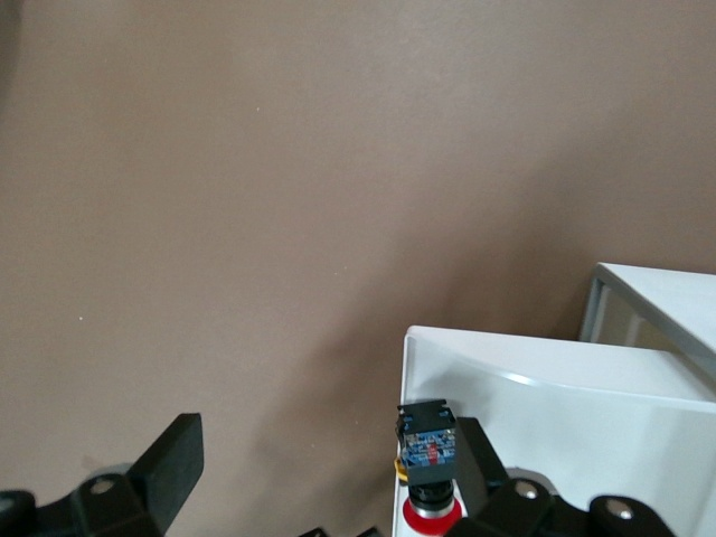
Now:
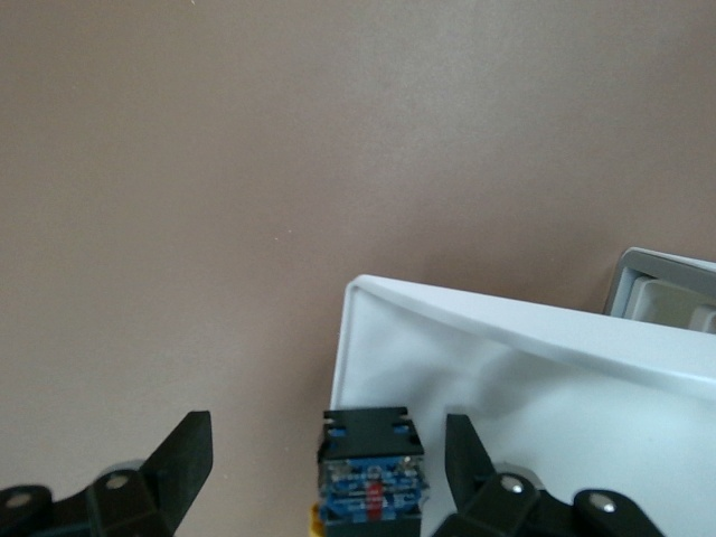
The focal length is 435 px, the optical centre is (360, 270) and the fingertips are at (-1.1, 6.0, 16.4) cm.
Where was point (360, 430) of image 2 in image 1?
[420, 416]
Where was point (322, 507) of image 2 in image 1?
[405, 459]
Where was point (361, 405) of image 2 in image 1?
[419, 400]
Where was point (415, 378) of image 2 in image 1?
[451, 382]
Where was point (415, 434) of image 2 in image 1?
[452, 416]
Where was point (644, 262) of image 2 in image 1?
[606, 276]
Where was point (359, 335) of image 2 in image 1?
[415, 360]
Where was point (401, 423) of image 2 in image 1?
[443, 410]
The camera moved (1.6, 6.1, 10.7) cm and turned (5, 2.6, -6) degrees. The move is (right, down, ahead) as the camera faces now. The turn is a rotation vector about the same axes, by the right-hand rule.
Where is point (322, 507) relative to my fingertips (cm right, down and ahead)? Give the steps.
In image 1: (405, 459)
Lens distortion: small
Without the rotation = (405, 459) rotated by (-5, -2.6, 6) degrees = (364, 508)
Parallax in x = 364 - 322 = 42 px
Pixels from centre = 364 - 360 = 4 px
Depth = (focal length · move right - pixels from centre · move ahead) / parallax = (435 · 1.6 - 4 · 10.7) / 42 = (696 - 42.8) / 42 = 653.2 / 42 = 15.6 cm
Right of the camera = (x - centre x) · depth / focal length = (322 - 360) · 15.6 / 435 = -1.4 cm
Down from the camera = (y - centre y) · depth / focal length = (507 - 270) · 15.6 / 435 = 8.5 cm
From the fingertips = (right, down, depth) - fingertips = (-1.4, 8.5, 15.6) - (-1.1, 6.0, 16.4) = (-0.3, 2.5, -0.8) cm
Between the fingers? no
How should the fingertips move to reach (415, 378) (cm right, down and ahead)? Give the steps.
In image 1: (451, 382)
Lens distortion: small
Without the rotation = (451, 382) rotated by (-5, -2.6, 6) degrees = (418, 431)
Parallax in y = 431 - 378 = 53 px
Pixels from centre = 431 - 270 = 161 px
Depth = (focal length · move down - pixels from centre · move ahead) / parallax = (435 · 6.1 - 161 · 10.7) / 53 = (2653.5 - 1722.7) / 53 = 930.8 / 53 = 17.6 cm
Right of the camera = (x - centre x) · depth / focal length = (415 - 360) · 17.6 / 435 = 2.2 cm
Down from the camera = (y - centre y) · depth / focal length = (378 - 270) · 17.6 / 435 = 4.4 cm
From the fingertips = (right, down, depth) - fingertips = (2.2, 4.4, 17.6) - (-1.1, 6.0, 16.4) = (3.3, -1.6, 1.2) cm
Between the fingers? maybe
